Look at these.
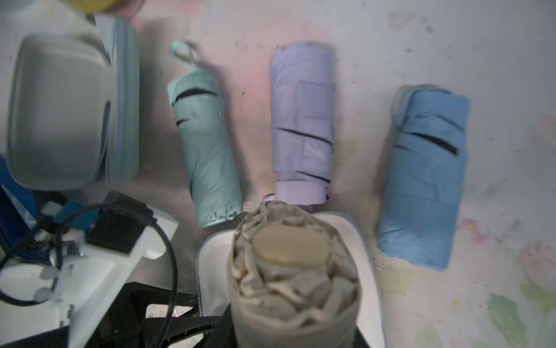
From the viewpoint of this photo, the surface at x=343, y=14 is 0.243 metres away.
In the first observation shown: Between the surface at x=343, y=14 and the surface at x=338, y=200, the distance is 0.216 metres.
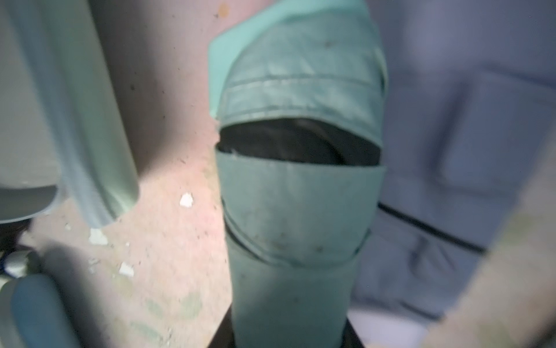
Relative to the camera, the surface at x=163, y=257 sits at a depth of 0.154 metres.
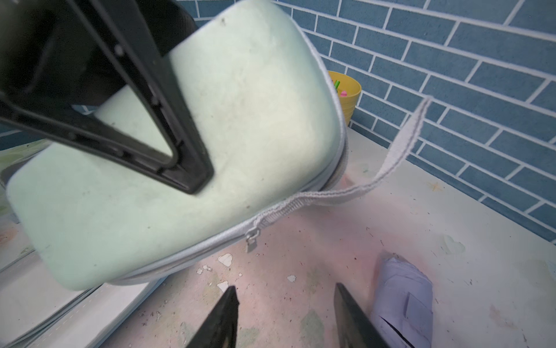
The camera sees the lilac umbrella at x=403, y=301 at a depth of 0.243 metres.
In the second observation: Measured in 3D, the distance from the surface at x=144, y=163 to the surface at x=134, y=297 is 0.121 metres.
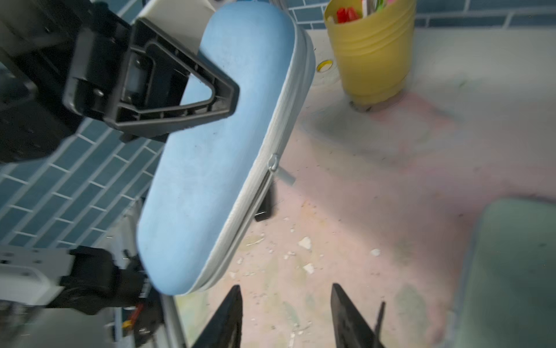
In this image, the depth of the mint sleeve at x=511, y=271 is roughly 0.179 metres.
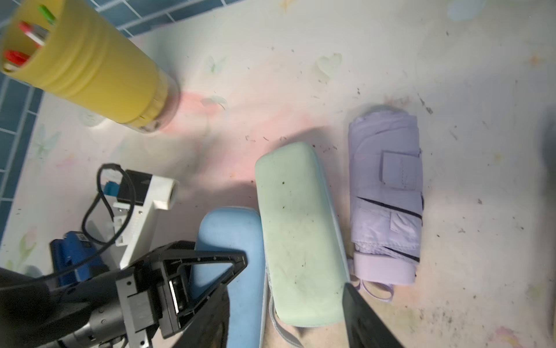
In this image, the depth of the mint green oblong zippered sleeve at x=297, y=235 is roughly 0.197 metres.
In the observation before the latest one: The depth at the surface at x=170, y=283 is 0.125 metres.
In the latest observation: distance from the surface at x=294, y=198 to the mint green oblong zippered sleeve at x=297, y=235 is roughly 0.035 metres
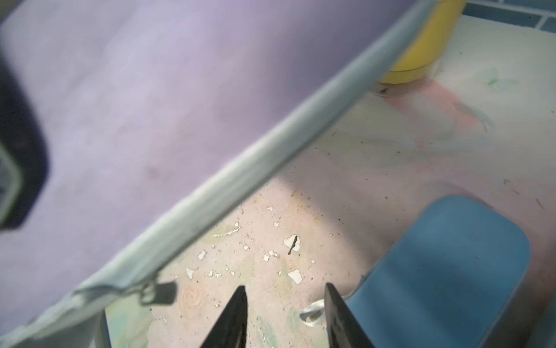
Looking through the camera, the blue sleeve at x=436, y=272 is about 0.163 metres away.
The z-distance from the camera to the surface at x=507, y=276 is 0.149 metres.
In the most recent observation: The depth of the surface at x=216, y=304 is 0.235 metres.
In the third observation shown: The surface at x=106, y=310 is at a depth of 0.243 metres.
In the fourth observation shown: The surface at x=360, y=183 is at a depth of 0.315 metres.
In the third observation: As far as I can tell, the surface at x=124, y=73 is 0.065 metres from the camera.
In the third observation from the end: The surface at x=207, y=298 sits 0.347 metres from the camera.
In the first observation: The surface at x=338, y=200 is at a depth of 0.222 metres.
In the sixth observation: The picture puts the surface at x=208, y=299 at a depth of 0.241 metres.
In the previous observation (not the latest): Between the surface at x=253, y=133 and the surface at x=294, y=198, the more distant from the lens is the surface at x=253, y=133.
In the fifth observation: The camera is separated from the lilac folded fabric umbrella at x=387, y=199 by 0.187 metres.
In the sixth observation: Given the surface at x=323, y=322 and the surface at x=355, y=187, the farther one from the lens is the surface at x=355, y=187.
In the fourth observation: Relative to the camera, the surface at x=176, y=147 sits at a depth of 0.127 metres.
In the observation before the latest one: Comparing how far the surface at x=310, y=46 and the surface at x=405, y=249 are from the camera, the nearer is the surface at x=405, y=249.
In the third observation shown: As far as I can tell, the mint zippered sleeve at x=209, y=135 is 0.083 metres from the camera.
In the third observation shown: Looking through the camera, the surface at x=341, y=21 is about 0.482 metres away.
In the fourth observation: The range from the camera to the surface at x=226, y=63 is 0.112 metres.
